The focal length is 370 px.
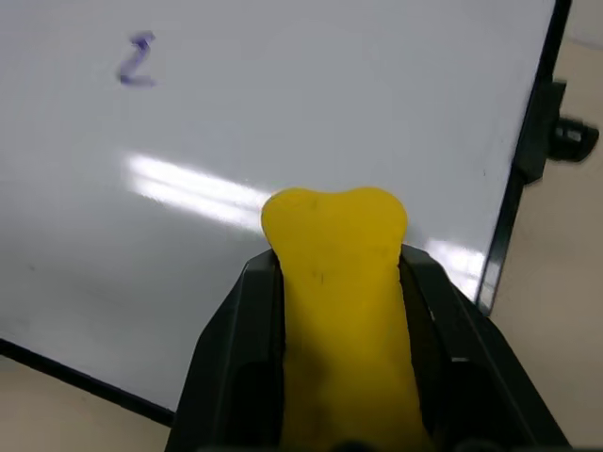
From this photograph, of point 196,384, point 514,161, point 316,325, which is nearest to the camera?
point 196,384

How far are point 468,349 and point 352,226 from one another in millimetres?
39

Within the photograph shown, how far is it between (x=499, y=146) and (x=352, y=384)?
88mm

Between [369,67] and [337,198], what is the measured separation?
0.058 meters

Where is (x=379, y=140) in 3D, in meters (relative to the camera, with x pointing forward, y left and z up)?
(0.121, -0.027, 0.028)

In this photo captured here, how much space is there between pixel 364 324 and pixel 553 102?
10.1 centimetres

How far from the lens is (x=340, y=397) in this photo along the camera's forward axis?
0.079 metres

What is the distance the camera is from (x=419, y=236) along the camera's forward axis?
0.370 feet

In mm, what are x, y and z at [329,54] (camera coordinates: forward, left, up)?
(129, -11, 60)

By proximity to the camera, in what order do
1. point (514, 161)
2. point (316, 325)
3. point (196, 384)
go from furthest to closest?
point (514, 161) > point (316, 325) > point (196, 384)

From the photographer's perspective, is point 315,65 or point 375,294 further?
point 315,65

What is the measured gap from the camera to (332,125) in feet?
0.406

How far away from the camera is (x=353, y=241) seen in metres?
0.091

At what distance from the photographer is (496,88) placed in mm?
122

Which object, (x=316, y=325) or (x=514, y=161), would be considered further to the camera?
(x=514, y=161)

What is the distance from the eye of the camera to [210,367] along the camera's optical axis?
63 mm

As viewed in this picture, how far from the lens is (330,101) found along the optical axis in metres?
0.126

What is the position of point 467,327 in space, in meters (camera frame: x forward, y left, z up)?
(0.067, -0.031, -0.018)

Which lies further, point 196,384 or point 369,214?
point 369,214

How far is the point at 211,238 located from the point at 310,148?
0.142 ft

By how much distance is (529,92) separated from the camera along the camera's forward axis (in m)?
0.122

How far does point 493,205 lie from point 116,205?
0.385 feet

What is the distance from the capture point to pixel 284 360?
0.082 metres
